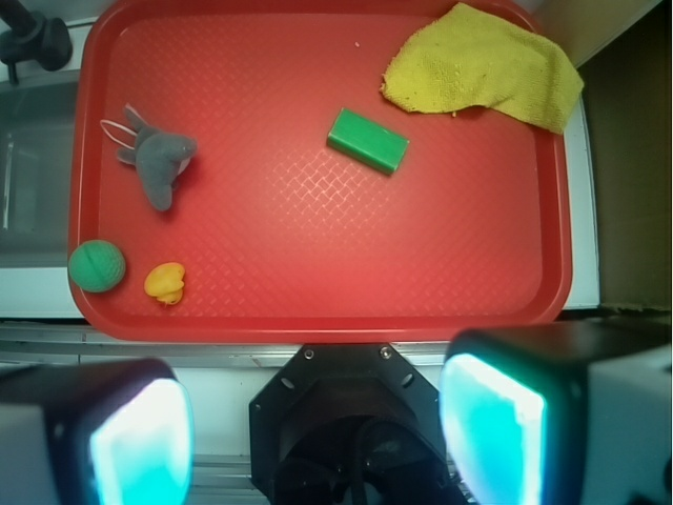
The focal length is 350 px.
depth separation the green ball at x=97, y=264 to point x=215, y=161: 40 millimeters
the red tray at x=315, y=316 distance from viewpoint: 284 millimeters
point x=345, y=357 range from camera: 265 millimeters
depth of point x=327, y=271: 286 millimeters
